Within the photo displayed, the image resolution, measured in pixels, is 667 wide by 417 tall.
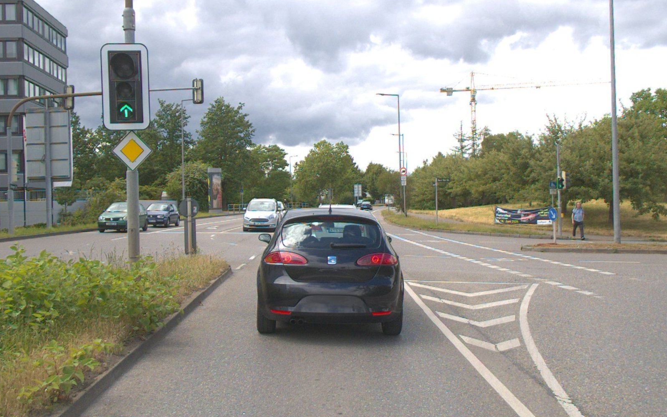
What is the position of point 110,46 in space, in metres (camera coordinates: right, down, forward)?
(-3.10, -2.15, 9.23)

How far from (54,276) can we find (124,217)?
26.2m

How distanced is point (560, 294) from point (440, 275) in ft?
11.5

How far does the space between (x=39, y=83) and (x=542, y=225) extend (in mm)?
50618

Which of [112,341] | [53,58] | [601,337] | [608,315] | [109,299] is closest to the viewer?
[112,341]

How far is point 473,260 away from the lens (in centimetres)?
1861

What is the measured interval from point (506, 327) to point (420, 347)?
5.65 ft

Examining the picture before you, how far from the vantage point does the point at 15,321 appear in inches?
231

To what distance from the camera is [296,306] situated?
23.5 ft

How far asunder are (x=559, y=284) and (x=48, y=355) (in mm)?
10104

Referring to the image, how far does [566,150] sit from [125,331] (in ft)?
117

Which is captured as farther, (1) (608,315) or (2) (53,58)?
(2) (53,58)

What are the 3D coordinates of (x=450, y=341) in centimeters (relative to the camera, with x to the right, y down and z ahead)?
(133, 144, 770)

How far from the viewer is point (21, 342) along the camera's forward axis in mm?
5473

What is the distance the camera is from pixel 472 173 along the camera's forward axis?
6432cm

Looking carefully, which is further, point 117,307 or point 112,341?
point 117,307

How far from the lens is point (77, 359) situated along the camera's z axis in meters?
5.34

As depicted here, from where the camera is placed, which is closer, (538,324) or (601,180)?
(538,324)

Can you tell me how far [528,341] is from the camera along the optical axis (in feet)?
25.6

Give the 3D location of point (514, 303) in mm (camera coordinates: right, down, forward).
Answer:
(2865, 1433, 10727)

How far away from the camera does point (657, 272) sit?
15.3 meters

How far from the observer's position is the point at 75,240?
88.6ft

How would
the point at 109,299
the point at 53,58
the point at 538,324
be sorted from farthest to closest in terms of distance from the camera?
the point at 53,58 → the point at 538,324 → the point at 109,299
